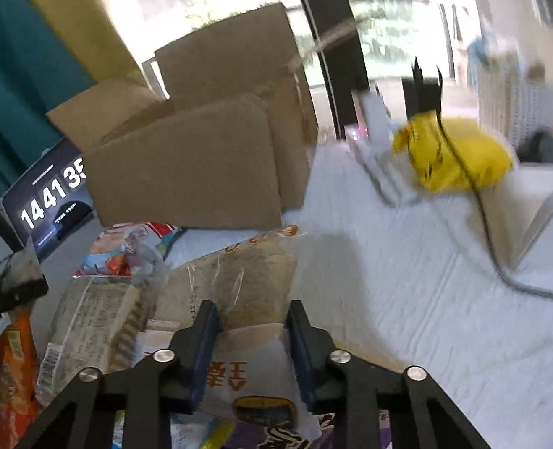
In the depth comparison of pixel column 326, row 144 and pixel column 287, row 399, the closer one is pixel column 287, row 399.
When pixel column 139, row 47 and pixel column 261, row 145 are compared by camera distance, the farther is pixel column 139, row 47.
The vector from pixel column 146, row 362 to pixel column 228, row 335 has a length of 42 mm.
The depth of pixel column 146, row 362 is 66 mm.
